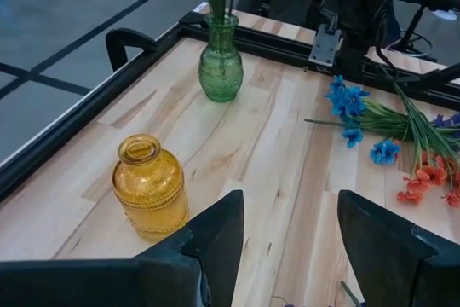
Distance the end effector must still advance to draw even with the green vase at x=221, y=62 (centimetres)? 36.7
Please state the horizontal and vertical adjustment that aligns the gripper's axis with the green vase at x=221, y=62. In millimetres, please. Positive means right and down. -83, -45
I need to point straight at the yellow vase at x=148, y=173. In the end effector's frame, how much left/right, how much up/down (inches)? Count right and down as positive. -4.5, 1.7
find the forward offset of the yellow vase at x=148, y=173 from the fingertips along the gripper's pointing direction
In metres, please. 0.128
